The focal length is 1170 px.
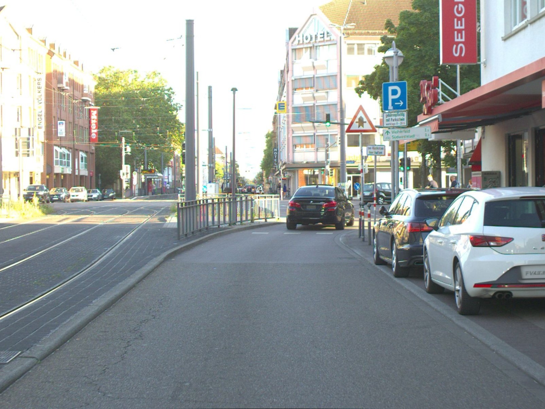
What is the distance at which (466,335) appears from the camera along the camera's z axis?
11959 millimetres

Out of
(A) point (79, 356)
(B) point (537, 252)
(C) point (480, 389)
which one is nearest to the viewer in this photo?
(C) point (480, 389)

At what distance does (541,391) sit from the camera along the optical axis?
8802 millimetres

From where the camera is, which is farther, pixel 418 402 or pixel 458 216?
pixel 458 216

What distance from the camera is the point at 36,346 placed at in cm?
1049

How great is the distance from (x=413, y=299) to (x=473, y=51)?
61.8 feet

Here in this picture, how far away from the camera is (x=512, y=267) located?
12.7 m

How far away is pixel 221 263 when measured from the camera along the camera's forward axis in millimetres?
22289

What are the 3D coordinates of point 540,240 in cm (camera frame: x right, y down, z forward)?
(292, 39, 1269)

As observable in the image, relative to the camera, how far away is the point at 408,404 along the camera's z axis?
27.1 feet

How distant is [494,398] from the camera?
843 centimetres

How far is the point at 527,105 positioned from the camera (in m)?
25.9

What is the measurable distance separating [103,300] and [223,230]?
19.4 m

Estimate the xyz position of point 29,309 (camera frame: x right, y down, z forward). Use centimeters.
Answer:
(-282, 122, 1355)

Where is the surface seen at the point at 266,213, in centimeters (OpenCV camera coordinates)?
(-23, 31, 4121)

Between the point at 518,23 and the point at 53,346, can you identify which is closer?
the point at 53,346

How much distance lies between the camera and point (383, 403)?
27.1 feet

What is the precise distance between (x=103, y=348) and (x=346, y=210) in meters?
26.8

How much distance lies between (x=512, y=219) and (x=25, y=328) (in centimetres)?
539

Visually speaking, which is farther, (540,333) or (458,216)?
(458,216)

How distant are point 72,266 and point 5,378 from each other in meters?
11.9

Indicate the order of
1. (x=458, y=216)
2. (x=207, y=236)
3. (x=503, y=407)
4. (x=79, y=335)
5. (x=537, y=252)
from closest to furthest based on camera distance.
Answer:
(x=503, y=407) → (x=79, y=335) → (x=537, y=252) → (x=458, y=216) → (x=207, y=236)

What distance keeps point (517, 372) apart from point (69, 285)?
28.6ft
